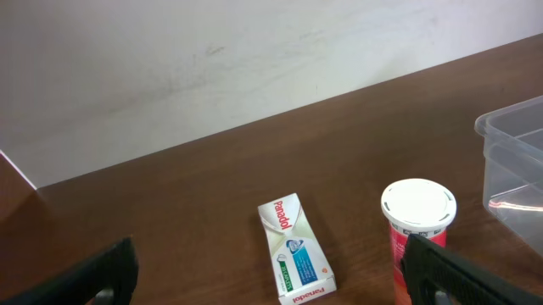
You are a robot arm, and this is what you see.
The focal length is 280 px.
Which vertical rule-of-thirds line is the white-capped orange bottle seen at (417, 222) nearer to: left or right?
A) left B) right
Answer: B) right
To grab the white-capped orange bottle seen at (417, 222), should the gripper move toward the left or right side of the image?
A) left B) right
Answer: B) right
